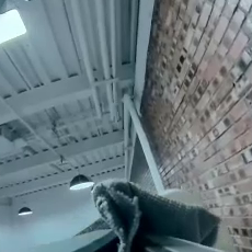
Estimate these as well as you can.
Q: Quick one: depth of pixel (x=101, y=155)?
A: 4.1 meters.
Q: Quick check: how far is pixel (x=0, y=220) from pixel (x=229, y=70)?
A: 5.5 meters.
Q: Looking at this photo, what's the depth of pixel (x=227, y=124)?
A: 0.7 meters.
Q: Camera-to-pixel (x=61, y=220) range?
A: 3.6 meters.
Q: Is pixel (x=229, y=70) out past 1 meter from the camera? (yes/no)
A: No.
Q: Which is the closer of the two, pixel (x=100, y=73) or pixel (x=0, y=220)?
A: Pixel (x=100, y=73).
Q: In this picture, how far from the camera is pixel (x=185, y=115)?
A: 1.1 meters.
